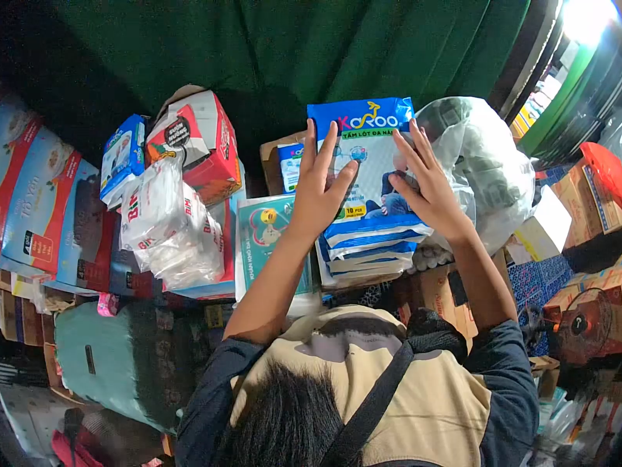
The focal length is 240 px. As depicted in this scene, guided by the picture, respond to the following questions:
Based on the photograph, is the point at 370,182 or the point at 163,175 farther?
the point at 163,175

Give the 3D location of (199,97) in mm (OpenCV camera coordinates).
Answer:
(-332, -401, 567)

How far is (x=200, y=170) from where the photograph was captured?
0.553 metres

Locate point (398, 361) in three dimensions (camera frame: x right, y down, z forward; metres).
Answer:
(0.107, 0.157, 0.248)

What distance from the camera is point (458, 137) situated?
0.519 meters

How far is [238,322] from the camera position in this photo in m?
0.345

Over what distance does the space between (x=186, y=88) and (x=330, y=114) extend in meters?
0.477

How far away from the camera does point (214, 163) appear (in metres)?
0.564

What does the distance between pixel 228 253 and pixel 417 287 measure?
2.492 feet

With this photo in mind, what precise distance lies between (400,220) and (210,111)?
0.557 meters

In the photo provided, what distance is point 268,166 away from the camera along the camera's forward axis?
2.852ft

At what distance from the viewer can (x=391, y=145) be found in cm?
31.5

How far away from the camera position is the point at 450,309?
84.0 cm

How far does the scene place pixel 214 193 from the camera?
649 mm

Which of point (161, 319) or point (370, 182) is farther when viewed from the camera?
point (161, 319)

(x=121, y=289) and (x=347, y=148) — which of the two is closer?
(x=347, y=148)

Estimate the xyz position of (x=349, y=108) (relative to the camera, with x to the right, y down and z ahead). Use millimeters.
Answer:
(56, -187, 321)

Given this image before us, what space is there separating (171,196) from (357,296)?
3.771 ft

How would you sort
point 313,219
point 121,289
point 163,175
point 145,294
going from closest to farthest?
point 313,219
point 163,175
point 121,289
point 145,294

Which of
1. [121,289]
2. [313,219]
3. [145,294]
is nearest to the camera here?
[313,219]

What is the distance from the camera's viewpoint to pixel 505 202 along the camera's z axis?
49.1cm

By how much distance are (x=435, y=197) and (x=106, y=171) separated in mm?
792

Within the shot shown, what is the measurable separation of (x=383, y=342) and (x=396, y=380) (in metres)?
0.092
